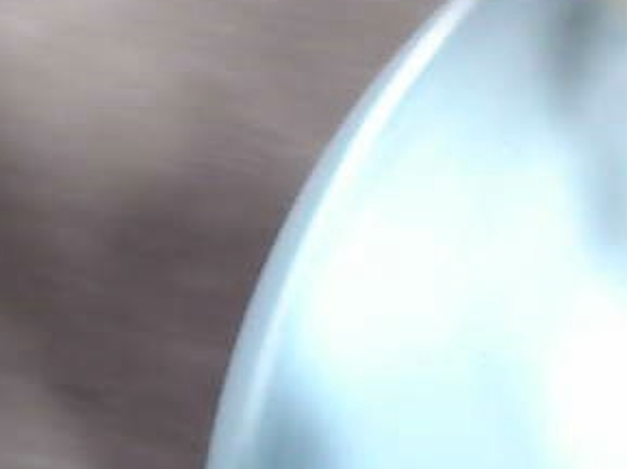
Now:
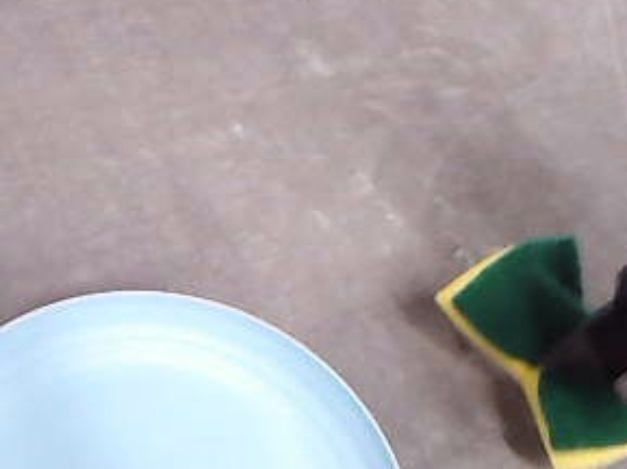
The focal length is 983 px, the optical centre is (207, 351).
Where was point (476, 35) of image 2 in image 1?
out of view
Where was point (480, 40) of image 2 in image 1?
out of view
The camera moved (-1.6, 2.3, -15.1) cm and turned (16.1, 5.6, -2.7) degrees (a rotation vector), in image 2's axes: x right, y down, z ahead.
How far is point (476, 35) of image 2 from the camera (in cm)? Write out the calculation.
In image 1: out of view, so can't triangulate
Depth by eye ≈ 60.4 cm
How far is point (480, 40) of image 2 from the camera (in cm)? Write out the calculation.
In image 1: out of view, so can't triangulate
Depth by eye ≈ 60.2 cm
